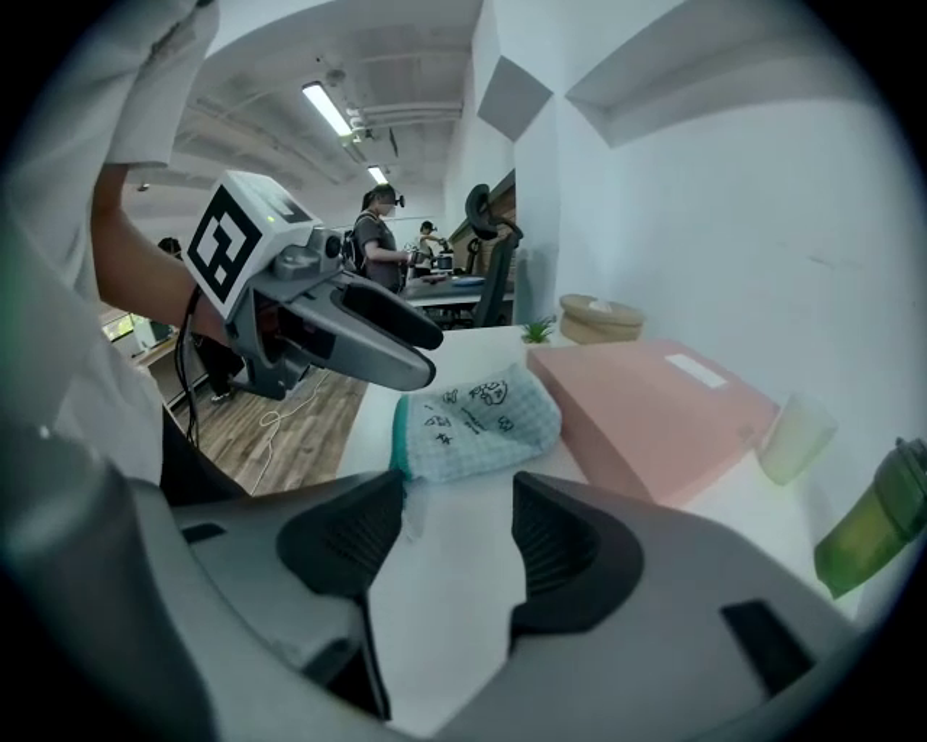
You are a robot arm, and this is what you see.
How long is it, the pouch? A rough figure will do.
0.17 m

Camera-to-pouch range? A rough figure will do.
0.24 m

